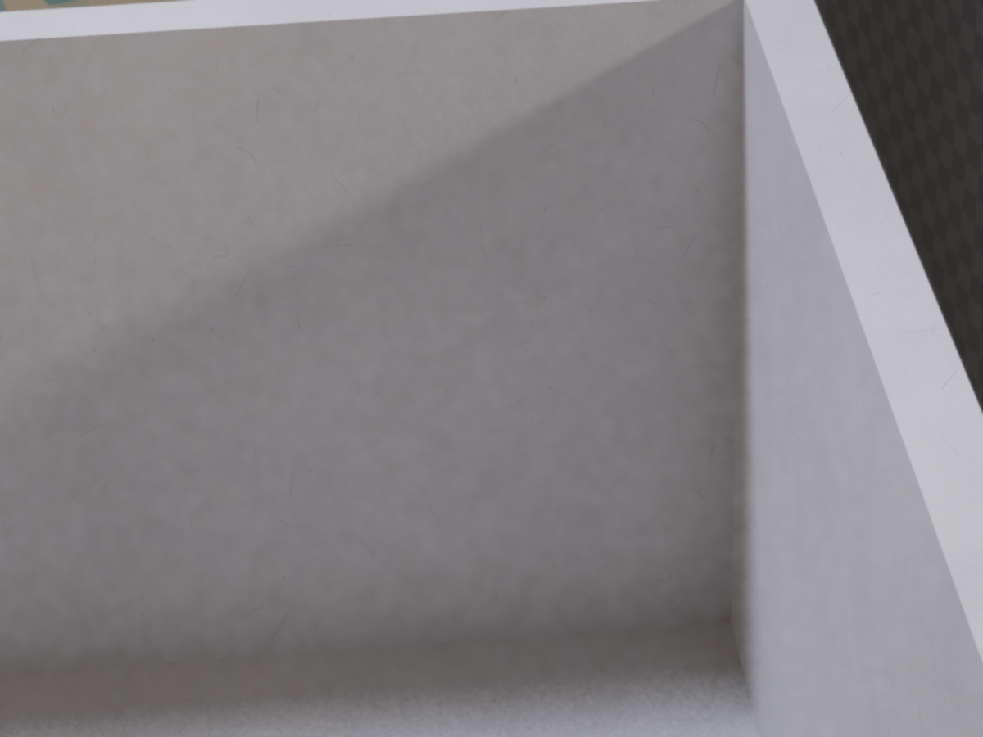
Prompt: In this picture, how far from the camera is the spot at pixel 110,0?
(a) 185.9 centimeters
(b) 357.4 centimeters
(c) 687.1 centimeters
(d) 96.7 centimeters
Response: d

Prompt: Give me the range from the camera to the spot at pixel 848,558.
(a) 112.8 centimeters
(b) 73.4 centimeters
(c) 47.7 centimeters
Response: c

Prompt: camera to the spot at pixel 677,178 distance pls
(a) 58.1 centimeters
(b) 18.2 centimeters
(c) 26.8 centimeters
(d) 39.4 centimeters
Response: a

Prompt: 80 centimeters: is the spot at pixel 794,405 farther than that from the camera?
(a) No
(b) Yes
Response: a

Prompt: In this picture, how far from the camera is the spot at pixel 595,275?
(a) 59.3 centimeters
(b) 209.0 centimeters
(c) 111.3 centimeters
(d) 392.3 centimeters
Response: a

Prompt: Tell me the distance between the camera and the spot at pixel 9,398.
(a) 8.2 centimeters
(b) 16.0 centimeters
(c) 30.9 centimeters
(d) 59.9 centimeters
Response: d

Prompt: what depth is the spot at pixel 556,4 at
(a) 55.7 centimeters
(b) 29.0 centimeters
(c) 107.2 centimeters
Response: a

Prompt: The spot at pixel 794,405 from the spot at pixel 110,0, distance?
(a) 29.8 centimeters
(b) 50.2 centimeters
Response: b

